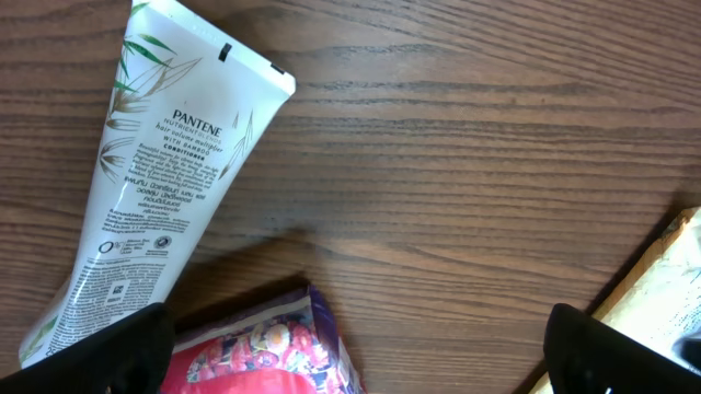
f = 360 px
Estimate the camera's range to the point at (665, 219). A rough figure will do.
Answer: approximately 10 inches
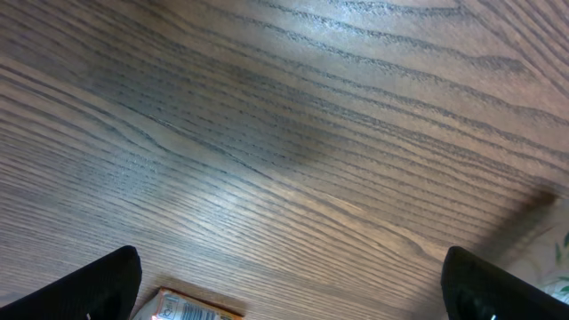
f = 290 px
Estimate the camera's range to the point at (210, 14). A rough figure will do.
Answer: approximately 5 inches
